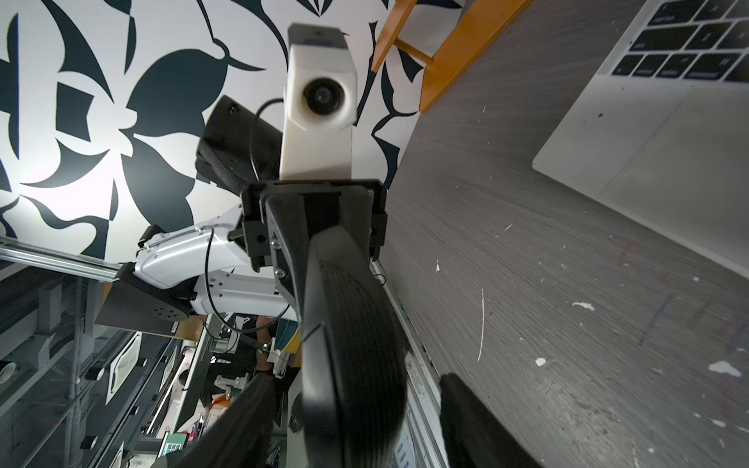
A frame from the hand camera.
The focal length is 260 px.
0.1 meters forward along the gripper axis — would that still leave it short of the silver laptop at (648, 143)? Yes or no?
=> Yes
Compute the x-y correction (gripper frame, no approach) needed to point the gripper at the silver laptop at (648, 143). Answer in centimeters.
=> right: 22.4 / up: 5.7
